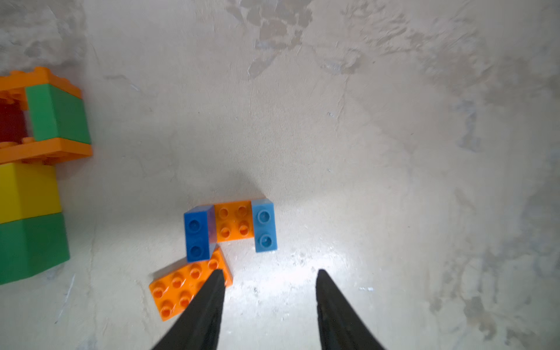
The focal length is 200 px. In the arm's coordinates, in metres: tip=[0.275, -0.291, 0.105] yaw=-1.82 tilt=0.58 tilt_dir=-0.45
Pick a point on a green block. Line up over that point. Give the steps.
Green block: at (57, 112)
Going straight down, the gripper lands at: (263, 254)
Error right in the image ≈ -0.150 m
Error up in the image ≈ 0.096 m
Image right, in the arm's axes = (cos(yaw), sin(yaw)) = (cos(-1.82), sin(-1.82)) = (-0.247, -0.969)
Image up, in the arm's axes = (-sin(yaw), cos(yaw)) = (0.969, -0.247)
Move = error right × image right + error up × image up = -0.150 × (-0.247, -0.969) + 0.096 × (0.969, -0.247) = (0.130, 0.122) m
New position = tip + move = (0.275, -0.291) + (0.130, 0.122) = (0.405, -0.169) m
Length of the move = √(0.130² + 0.122²) = 0.178 m
Lined up already (within 0.02 m)? 0.178 ≥ 0.02, so no
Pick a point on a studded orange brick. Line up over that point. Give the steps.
Studded orange brick: at (173, 289)
Going straight down, the gripper lands at: (263, 254)
Error right in the image ≈ -0.071 m
Error up in the image ≈ -0.036 m
Image right, in the arm's axes = (cos(yaw), sin(yaw)) = (cos(-1.82), sin(-1.82)) = (-0.247, -0.969)
Image up, in the arm's axes = (-sin(yaw), cos(yaw)) = (0.969, -0.247)
Move = error right × image right + error up × image up = -0.071 × (-0.247, -0.969) + (-0.036) × (0.969, -0.247) = (-0.017, 0.078) m
New position = tip + move = (0.275, -0.291) + (-0.017, 0.078) = (0.258, -0.213) m
Length of the move = √((-0.017)² + 0.078²) = 0.080 m
Lined up already (within 0.02 m)? 0.080 ≥ 0.02, so no
